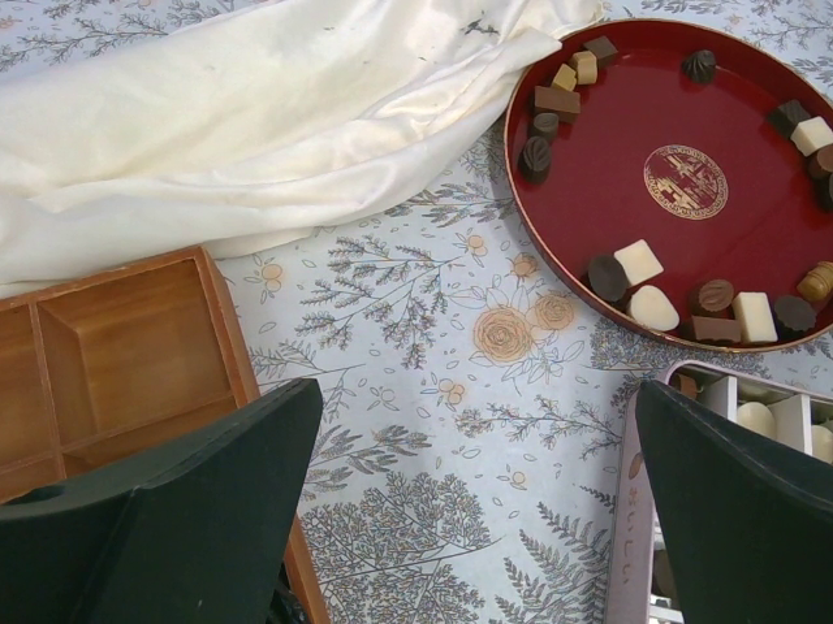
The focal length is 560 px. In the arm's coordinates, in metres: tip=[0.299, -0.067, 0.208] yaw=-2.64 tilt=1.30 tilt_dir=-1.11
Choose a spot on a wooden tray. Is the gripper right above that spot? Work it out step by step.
Wooden tray: at (91, 367)
Going straight down, the gripper lands at: (438, 488)
Offset right in the picture ≈ -0.204 m
Offset up in the picture ≈ 0.063 m
Picture right, in the arm's axes = (cos(yaw), sin(yaw)) = (cos(-2.64), sin(-2.64)) = (-0.877, -0.481)
Picture up, in the arm's axes = (-sin(yaw), cos(yaw)) = (0.481, -0.877)
Move = offset right × picture right + offset up × picture up = -0.204 × (-0.877, -0.481) + 0.063 × (0.481, -0.877) = (0.209, 0.043) m
Goal = tip + move = (0.299, -0.067) + (0.209, 0.043) = (0.508, -0.024) m
Length of the move = √(0.209² + 0.043²) = 0.213 m
Lined up (within 0.02 m)? 0.213 ≥ 0.02, so no
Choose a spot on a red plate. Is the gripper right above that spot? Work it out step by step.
Red plate: at (665, 133)
Going straight down, the gripper lands at: (438, 488)
Offset right in the picture ≈ 0.175 m
Offset up in the picture ≈ 0.282 m
Picture right, in the arm's axes = (cos(yaw), sin(yaw)) = (cos(-2.64), sin(-2.64)) = (-0.877, -0.481)
Picture up, in the arm's axes = (-sin(yaw), cos(yaw)) = (0.481, -0.877)
Move = offset right × picture right + offset up × picture up = 0.175 × (-0.877, -0.481) + 0.282 × (0.481, -0.877) = (-0.018, -0.331) m
Goal = tip + move = (0.299, -0.067) + (-0.018, -0.331) = (0.281, -0.398) m
Length of the move = √((-0.018)² + (-0.331)²) = 0.331 m
Lined up (within 0.02 m)? 0.331 ≥ 0.02, so no
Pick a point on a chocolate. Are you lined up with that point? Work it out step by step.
Chocolate: at (535, 156)
Going straight down, the gripper lands at: (438, 488)
Offset right in the picture ≈ 0.061 m
Offset up in the picture ≈ 0.232 m
Picture right, in the arm's axes = (cos(yaw), sin(yaw)) = (cos(-2.64), sin(-2.64)) = (-0.877, -0.481)
Picture up, in the arm's axes = (-sin(yaw), cos(yaw)) = (0.481, -0.877)
Move = offset right × picture right + offset up × picture up = 0.061 × (-0.877, -0.481) + 0.232 × (0.481, -0.877) = (0.058, -0.233) m
Goal = tip + move = (0.299, -0.067) + (0.058, -0.233) = (0.357, -0.300) m
Length of the move = √(0.058² + (-0.233)²) = 0.240 m
Lined up (within 0.02 m)? 0.240 ≥ 0.02, so no
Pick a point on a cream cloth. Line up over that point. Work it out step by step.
Cream cloth: at (255, 129)
Going straight down, the gripper lands at: (438, 488)
Offset right in the picture ≈ -0.131 m
Offset up in the picture ≈ 0.222 m
Picture right, in the arm's axes = (cos(yaw), sin(yaw)) = (cos(-2.64), sin(-2.64)) = (-0.877, -0.481)
Picture up, in the arm's axes = (-sin(yaw), cos(yaw)) = (0.481, -0.877)
Move = offset right × picture right + offset up × picture up = -0.131 × (-0.877, -0.481) + 0.222 × (0.481, -0.877) = (0.222, -0.132) m
Goal = tip + move = (0.299, -0.067) + (0.222, -0.132) = (0.521, -0.199) m
Length of the move = √(0.222² + (-0.132)²) = 0.258 m
Lined up before the move (within 0.02 m)? 0.258 ≥ 0.02, so no
